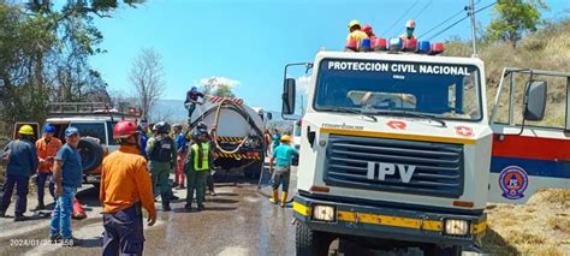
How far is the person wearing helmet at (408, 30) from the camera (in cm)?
714.1
